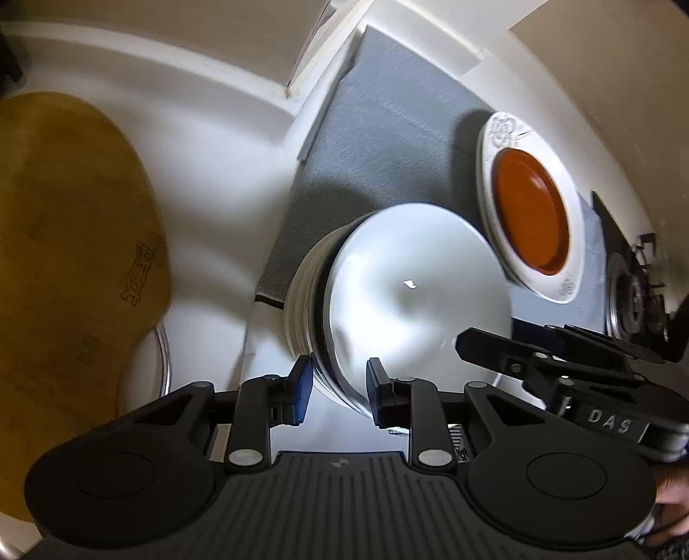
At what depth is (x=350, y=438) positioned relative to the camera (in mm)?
220

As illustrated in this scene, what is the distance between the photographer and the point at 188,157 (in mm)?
198

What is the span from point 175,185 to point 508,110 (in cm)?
41.9

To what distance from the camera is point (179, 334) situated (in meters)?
0.191

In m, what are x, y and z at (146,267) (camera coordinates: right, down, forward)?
(-0.123, -0.014, 0.179)

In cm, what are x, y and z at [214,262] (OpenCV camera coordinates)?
(-8.4, -1.8, 20.3)

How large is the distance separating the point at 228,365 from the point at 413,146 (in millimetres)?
239

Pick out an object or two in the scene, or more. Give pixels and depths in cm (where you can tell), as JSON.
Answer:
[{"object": "grey mat", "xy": [383, 121], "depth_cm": 25.9}, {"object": "wooden cutting board", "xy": [73, 267], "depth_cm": 15.3}, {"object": "stove burner", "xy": [633, 293]}, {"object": "white floral plate", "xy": [530, 207], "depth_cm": 32.1}]

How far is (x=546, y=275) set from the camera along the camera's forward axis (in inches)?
12.30

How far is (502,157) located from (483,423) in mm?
318

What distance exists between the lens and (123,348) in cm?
17.1

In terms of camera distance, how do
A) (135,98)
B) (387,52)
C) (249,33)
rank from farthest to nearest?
(387,52), (135,98), (249,33)

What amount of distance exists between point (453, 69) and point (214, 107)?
285mm

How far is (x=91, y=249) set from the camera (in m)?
0.159

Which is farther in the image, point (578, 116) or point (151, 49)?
point (578, 116)

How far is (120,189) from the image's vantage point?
0.167 meters

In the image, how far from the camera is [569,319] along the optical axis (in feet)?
1.181

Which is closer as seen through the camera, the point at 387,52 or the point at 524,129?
the point at 387,52
